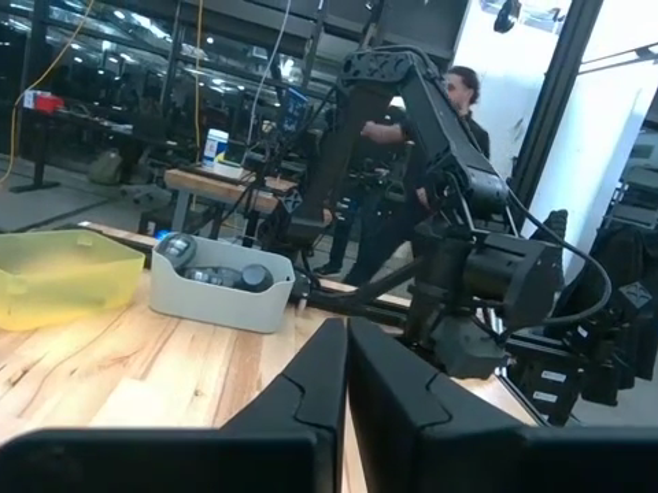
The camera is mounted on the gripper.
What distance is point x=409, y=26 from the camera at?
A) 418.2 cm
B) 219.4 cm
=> A
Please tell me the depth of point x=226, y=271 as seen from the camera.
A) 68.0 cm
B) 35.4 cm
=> A
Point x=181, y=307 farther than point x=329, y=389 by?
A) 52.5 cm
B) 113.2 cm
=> A
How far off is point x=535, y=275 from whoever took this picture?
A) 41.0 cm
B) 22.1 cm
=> A
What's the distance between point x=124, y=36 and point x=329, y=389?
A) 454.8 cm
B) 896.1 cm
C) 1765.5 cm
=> A
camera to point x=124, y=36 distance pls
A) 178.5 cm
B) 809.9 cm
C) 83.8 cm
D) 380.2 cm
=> D
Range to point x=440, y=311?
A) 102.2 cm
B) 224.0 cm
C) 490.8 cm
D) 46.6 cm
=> D
